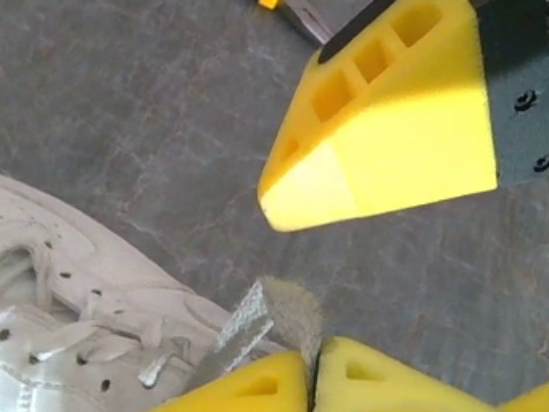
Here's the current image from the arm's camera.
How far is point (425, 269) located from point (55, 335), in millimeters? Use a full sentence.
The distance of point (425, 269) from point (55, 335) is about 237 mm.
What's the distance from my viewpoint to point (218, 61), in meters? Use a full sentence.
The camera is separated from point (218, 61) by 0.393 m.
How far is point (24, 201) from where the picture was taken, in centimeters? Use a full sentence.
The depth of point (24, 201) is 26.0 cm.
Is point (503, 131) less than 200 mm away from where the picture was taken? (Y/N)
Y
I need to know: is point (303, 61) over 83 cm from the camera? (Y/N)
N
